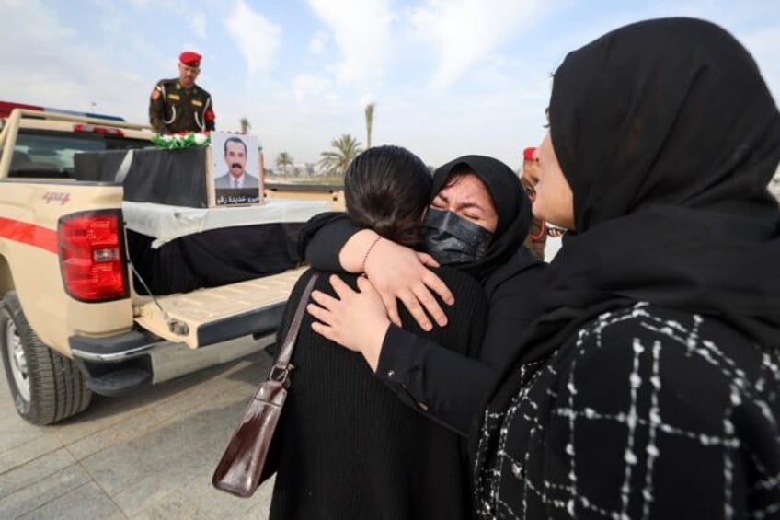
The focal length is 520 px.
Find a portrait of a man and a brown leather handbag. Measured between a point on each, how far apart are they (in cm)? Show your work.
Portrait of a man: at (235, 167), depth ≈ 354.4 cm
Brown leather handbag: at (259, 420), depth ≈ 131.2 cm
Gap in the image plane ≈ 125.2 cm
Depth gap = 354.4 - 131.2 = 223.2 cm
Straight-line distance = √(gap in the image plane² + depth gap²) = √(125.2² + 223.2²) = 255.9 cm
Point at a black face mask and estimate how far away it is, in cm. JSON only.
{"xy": [453, 237], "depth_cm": 134.7}
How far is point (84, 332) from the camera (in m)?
2.34
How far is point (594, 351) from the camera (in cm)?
85.2
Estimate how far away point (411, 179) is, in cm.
128.3
